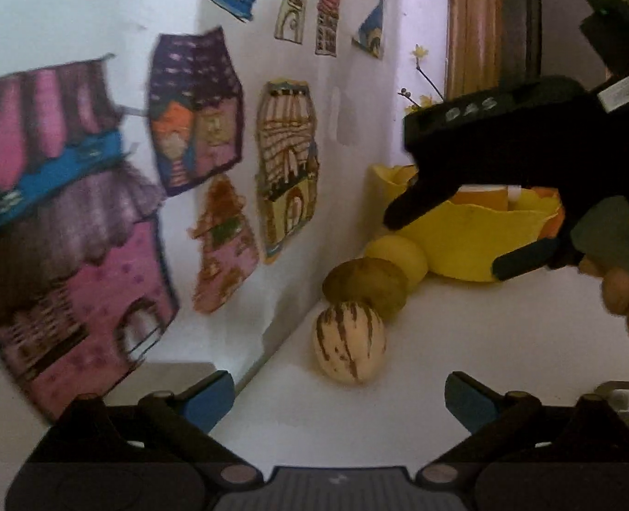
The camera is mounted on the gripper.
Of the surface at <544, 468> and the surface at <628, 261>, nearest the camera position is the surface at <544, 468>.
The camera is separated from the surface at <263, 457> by 6.3 in.
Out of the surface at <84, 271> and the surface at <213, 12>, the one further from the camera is the surface at <213, 12>.
